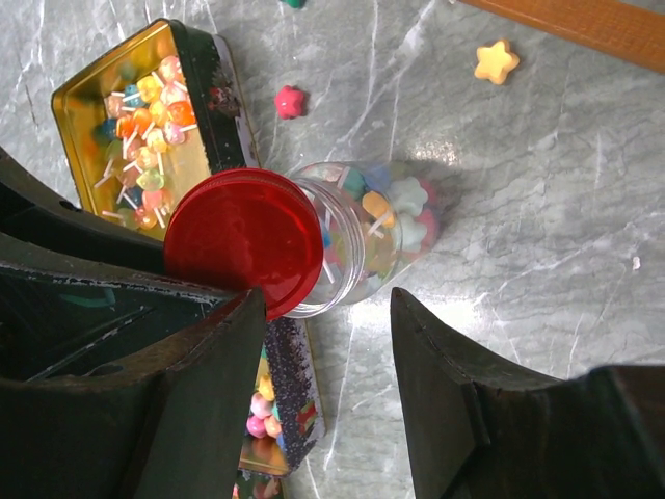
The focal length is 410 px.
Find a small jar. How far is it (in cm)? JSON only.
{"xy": [377, 210], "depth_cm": 22.0}
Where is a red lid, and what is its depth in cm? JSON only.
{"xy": [243, 231], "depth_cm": 15.2}
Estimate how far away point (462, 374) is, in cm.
7.3
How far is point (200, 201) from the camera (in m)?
0.15
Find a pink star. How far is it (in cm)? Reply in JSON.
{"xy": [289, 101], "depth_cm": 29.6}
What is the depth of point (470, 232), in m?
0.26
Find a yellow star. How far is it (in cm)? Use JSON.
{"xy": [497, 61], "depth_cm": 22.5}
